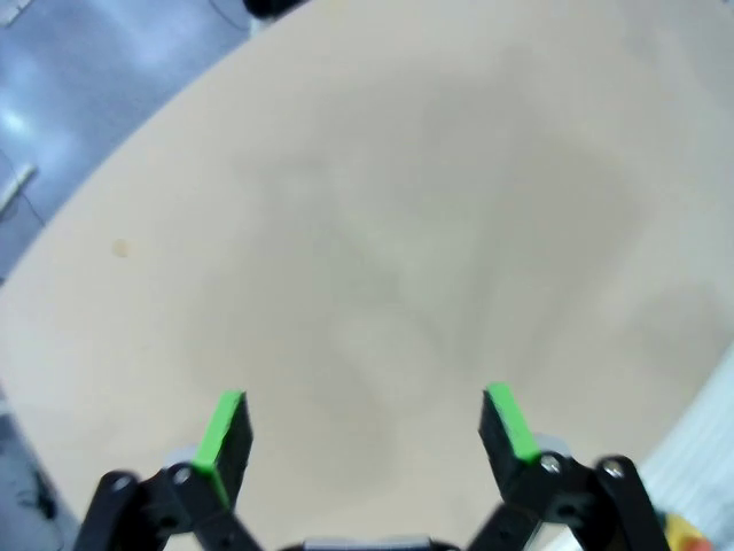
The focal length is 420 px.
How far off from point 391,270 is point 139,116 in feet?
4.916

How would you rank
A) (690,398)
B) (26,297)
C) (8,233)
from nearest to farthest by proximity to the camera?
1. (690,398)
2. (26,297)
3. (8,233)

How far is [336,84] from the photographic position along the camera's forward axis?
0.374 meters

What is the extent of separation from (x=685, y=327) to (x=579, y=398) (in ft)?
0.470

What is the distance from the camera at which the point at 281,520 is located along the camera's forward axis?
12.97 inches

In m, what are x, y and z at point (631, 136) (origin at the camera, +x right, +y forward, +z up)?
(0.279, 0.356, 0.154)

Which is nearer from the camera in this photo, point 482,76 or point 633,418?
point 633,418

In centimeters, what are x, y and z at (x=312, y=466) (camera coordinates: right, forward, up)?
(-4.6, 33.5, -15.9)

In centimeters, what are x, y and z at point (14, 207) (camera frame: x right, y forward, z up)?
(-157.5, 136.1, 33.9)

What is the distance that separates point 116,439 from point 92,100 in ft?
5.557

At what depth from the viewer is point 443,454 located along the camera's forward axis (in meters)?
0.332

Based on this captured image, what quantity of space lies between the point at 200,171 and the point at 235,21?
1.451 m

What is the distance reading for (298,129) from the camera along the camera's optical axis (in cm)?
37.0

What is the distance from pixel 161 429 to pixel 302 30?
1.408 ft

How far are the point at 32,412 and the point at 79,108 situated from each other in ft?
5.371

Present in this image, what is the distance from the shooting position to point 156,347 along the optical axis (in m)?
0.353

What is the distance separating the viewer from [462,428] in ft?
1.095

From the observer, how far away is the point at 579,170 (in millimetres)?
354

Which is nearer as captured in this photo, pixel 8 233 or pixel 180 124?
pixel 180 124

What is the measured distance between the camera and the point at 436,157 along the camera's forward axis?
1.183 ft

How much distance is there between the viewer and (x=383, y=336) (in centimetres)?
34.5

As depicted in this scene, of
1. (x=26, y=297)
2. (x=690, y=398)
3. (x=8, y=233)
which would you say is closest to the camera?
(x=690, y=398)

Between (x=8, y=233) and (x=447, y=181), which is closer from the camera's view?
(x=447, y=181)
